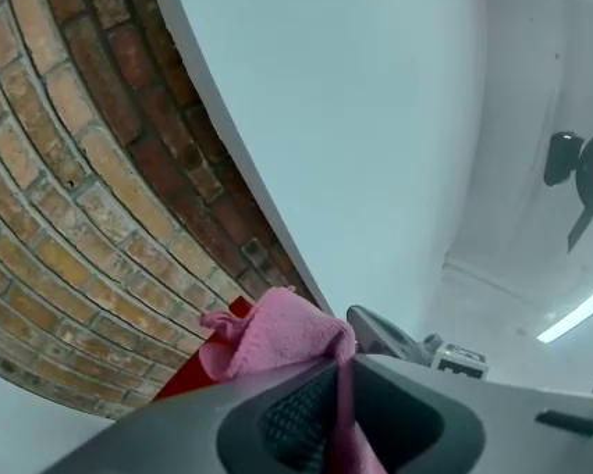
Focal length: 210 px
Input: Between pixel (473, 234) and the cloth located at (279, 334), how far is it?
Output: Approximately 2.546 metres.
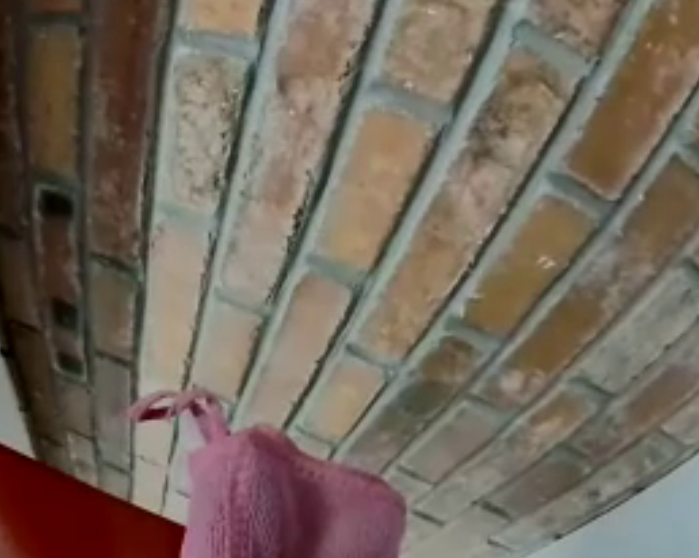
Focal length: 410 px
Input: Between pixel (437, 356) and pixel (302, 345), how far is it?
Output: Approximately 0.113 metres.
